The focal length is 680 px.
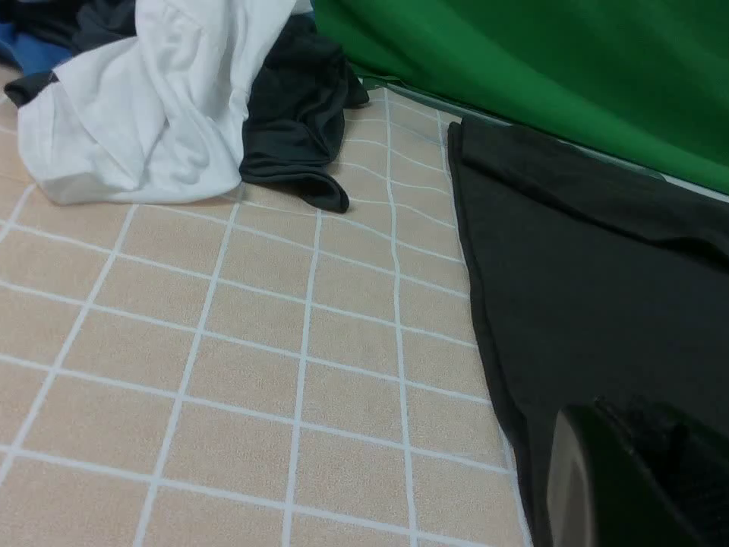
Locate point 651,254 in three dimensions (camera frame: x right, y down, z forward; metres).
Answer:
(0.212, -0.014, 0.513)

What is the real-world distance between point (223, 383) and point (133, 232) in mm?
104

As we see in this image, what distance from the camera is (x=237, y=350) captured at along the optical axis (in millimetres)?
299

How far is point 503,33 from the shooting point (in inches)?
22.99

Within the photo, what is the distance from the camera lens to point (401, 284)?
1.244 feet

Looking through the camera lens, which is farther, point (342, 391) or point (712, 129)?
point (712, 129)

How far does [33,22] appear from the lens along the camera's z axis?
1.463ft

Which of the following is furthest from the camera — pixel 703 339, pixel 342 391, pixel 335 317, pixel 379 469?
pixel 703 339

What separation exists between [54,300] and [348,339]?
13.1 centimetres

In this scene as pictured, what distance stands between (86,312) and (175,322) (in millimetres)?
36

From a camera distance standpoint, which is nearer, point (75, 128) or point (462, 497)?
point (462, 497)

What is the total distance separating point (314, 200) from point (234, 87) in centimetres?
8.4

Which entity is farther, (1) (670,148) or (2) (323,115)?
(1) (670,148)

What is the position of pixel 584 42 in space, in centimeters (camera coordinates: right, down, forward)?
(18.6, -19.6, 59.0)

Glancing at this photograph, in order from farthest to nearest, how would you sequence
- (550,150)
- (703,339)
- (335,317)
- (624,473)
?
(550,150) > (703,339) > (335,317) > (624,473)

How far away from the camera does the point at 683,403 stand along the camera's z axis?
377mm

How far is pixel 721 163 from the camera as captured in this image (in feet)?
2.161

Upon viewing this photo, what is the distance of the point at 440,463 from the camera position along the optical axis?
287mm

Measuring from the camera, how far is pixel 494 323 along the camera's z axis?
0.377 meters

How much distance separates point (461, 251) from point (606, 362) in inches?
4.22

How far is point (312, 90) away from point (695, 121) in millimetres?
369

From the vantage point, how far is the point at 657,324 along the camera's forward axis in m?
0.435

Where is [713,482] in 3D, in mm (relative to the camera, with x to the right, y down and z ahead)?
(46, 28, 92)
